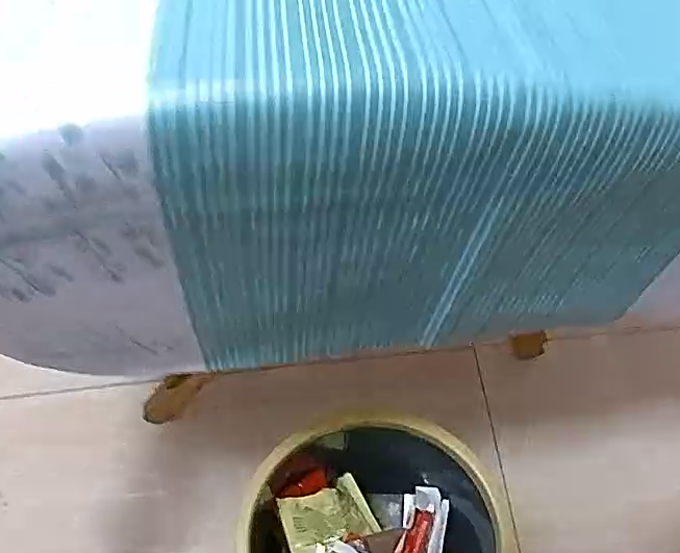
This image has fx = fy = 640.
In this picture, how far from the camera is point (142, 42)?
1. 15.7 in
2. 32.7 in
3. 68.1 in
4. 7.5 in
4
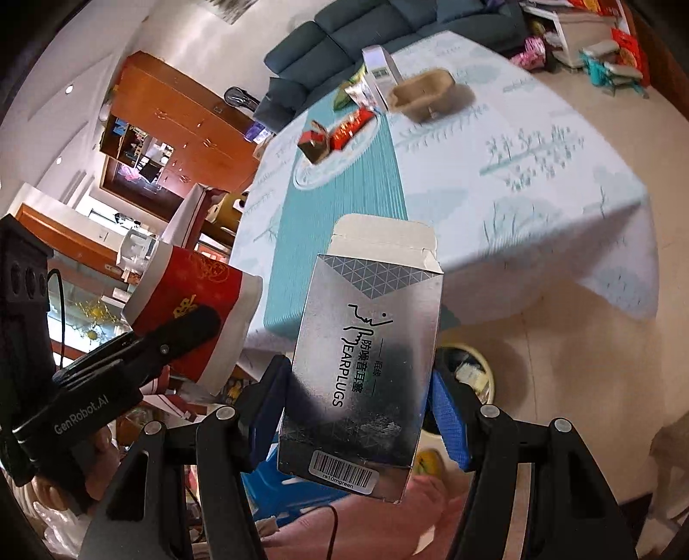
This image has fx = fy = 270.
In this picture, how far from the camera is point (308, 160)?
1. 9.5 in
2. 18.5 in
2
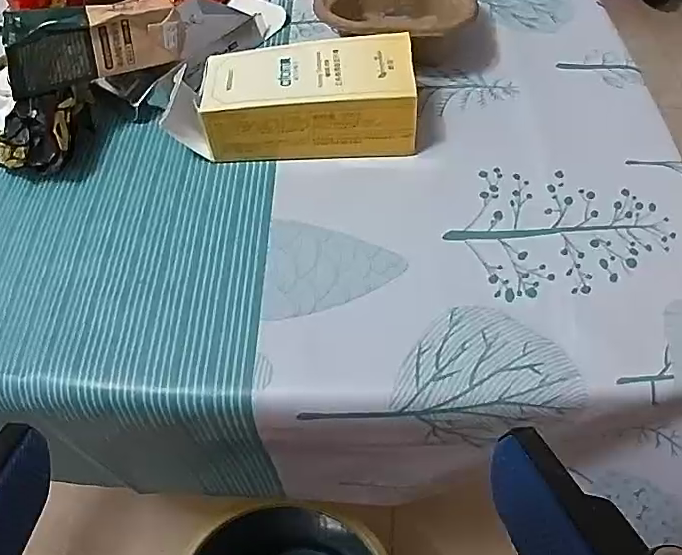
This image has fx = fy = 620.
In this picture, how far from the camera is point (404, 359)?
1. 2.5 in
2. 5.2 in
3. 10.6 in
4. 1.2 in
3
